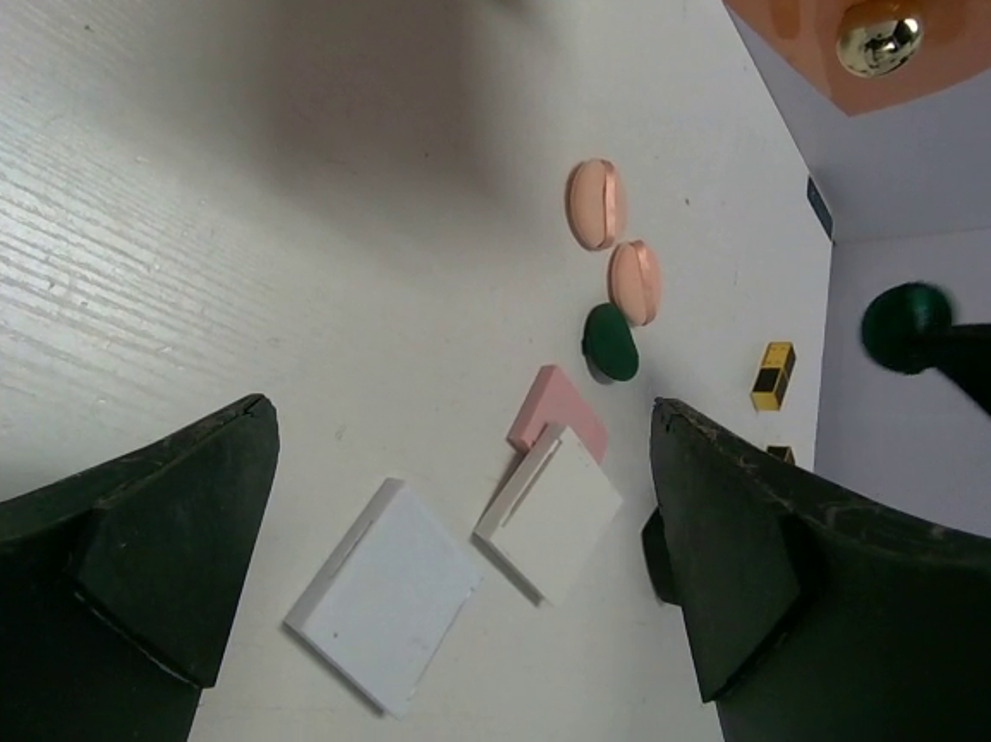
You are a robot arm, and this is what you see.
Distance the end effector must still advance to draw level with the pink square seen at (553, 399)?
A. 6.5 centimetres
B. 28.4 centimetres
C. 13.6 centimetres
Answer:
C
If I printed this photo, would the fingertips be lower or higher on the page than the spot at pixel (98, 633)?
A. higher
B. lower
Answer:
A
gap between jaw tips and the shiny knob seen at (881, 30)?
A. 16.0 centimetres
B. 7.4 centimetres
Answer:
A
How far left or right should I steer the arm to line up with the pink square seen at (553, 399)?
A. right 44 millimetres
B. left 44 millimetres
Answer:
A
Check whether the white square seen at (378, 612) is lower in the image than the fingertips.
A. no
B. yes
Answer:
B
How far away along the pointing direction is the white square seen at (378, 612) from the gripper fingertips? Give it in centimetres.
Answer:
0.9 centimetres
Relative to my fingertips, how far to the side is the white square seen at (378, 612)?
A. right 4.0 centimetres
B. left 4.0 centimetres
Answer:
B
